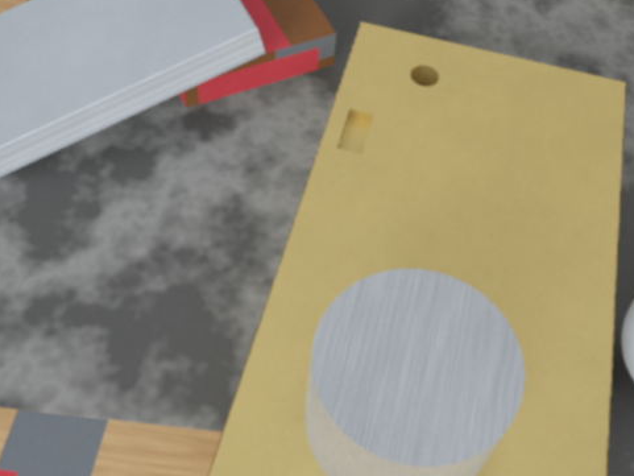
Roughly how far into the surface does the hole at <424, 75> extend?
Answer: 0.4 in.
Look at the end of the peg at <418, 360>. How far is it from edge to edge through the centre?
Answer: 2.0 in.
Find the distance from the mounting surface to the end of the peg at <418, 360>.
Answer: 1.4 in.
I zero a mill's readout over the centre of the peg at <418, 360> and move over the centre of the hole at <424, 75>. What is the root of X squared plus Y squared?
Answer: 5.1 in.
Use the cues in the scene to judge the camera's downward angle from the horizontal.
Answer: 56°.
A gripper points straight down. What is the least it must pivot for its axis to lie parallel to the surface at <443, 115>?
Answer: 90°.
